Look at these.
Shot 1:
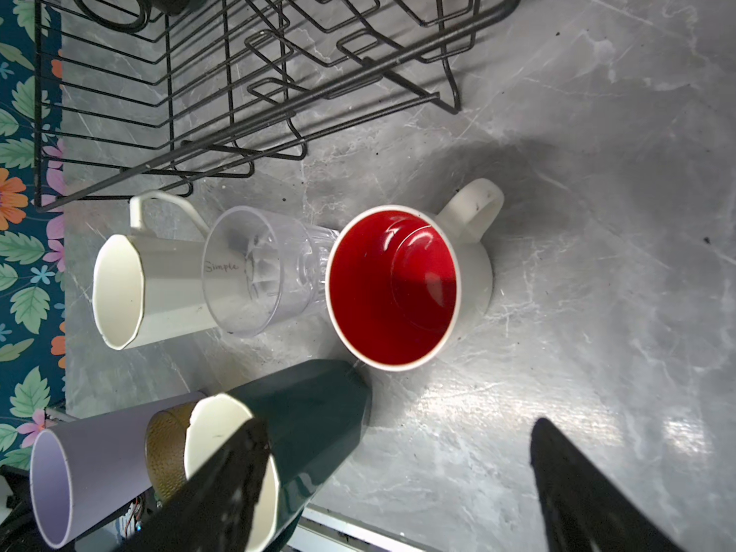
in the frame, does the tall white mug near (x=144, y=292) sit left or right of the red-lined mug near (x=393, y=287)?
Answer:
left
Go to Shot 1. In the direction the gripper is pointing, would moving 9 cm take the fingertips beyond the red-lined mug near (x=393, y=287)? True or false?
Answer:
false
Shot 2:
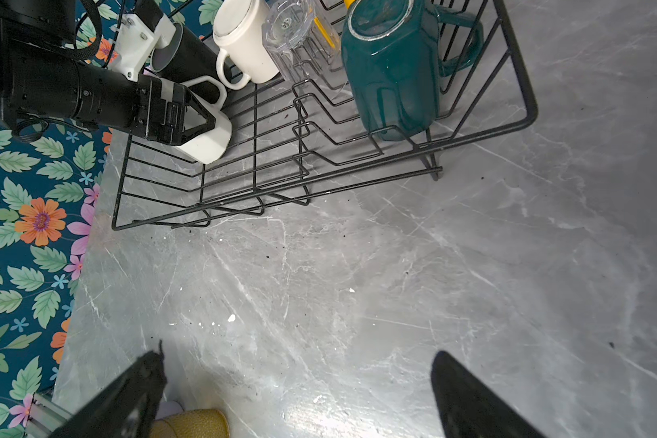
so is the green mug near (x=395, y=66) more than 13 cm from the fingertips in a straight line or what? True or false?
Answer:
true
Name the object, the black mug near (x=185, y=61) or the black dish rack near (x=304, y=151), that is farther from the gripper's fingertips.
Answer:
the black mug
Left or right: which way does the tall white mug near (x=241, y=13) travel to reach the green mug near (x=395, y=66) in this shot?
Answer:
right
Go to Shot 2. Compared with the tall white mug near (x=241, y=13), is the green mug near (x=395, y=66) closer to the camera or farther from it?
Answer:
closer
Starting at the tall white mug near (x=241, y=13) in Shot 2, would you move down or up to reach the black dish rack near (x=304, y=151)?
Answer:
down
